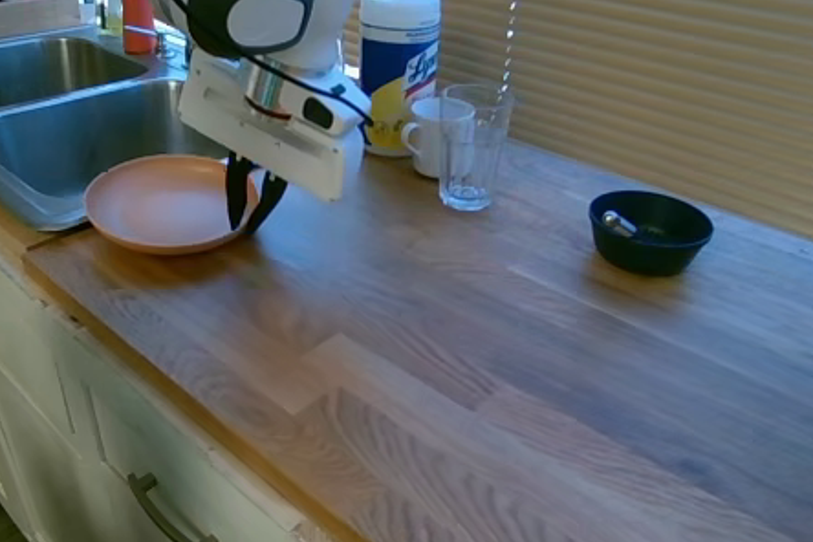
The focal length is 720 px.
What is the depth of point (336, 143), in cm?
66.4
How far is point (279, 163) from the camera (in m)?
0.71
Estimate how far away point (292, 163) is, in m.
0.71
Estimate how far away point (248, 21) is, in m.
0.56
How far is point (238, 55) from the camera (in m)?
0.58
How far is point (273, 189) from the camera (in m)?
0.74
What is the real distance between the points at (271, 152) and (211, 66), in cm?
10.1
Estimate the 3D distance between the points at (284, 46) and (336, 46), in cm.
7.5
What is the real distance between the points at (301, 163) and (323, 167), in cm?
2.4
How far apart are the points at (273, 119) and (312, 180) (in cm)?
6.9
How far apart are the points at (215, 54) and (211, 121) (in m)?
0.16
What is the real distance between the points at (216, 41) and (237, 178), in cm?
21.6
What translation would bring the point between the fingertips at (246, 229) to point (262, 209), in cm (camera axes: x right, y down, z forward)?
2.2, -2.0, -3.8
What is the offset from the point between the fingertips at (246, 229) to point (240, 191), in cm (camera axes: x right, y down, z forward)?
-0.1, -3.9, -3.5
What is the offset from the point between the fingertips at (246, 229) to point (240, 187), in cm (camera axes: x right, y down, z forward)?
-0.1, -4.3, -3.7
